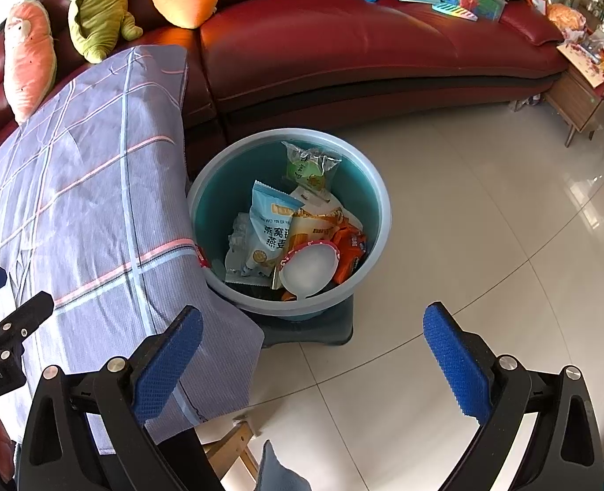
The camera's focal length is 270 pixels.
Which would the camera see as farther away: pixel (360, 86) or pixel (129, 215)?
The farther one is pixel (360, 86).

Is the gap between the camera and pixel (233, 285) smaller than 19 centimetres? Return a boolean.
false

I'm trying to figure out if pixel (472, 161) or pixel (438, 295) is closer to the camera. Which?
Pixel (438, 295).

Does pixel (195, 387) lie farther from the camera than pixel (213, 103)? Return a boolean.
false

